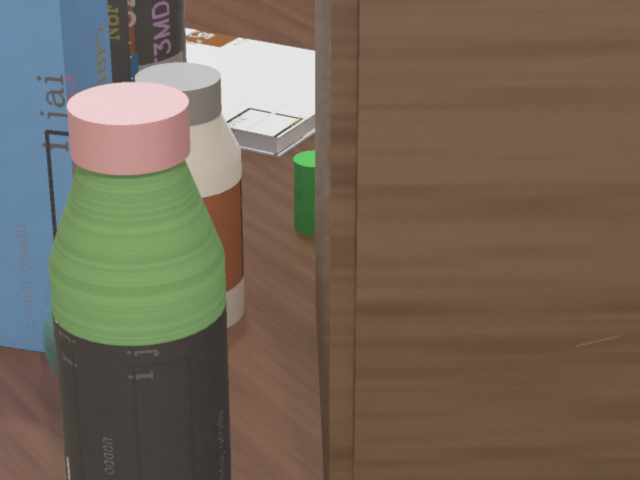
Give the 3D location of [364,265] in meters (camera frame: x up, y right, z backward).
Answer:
(-0.006, 0.011, -0.379)

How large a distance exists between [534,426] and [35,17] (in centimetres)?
20.9

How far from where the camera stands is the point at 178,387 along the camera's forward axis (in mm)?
392

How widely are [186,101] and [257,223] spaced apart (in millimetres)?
265

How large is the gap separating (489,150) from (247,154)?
0.35 meters

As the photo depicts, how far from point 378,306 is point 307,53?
0.44m

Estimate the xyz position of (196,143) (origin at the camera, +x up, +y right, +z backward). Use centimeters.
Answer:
(3.3, -4.3, -52.9)

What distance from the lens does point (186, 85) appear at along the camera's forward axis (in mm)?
526

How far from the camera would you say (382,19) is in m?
0.35

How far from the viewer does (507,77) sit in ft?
1.18

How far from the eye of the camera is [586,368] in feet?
1.29

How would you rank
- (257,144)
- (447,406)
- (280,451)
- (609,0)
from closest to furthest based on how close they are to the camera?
(609,0) → (447,406) → (280,451) → (257,144)

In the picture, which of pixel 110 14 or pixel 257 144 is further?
pixel 257 144

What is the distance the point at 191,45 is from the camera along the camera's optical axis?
82.2 centimetres

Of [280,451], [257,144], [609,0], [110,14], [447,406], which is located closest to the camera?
[609,0]

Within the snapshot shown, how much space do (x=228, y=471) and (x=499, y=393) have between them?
3.14 inches

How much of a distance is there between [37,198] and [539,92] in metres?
0.22

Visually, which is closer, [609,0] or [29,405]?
[609,0]

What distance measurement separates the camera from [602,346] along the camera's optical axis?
391mm

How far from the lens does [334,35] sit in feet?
1.17

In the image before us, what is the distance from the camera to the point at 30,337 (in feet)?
1.78

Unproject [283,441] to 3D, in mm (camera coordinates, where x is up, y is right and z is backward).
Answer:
(-65, -12, -494)
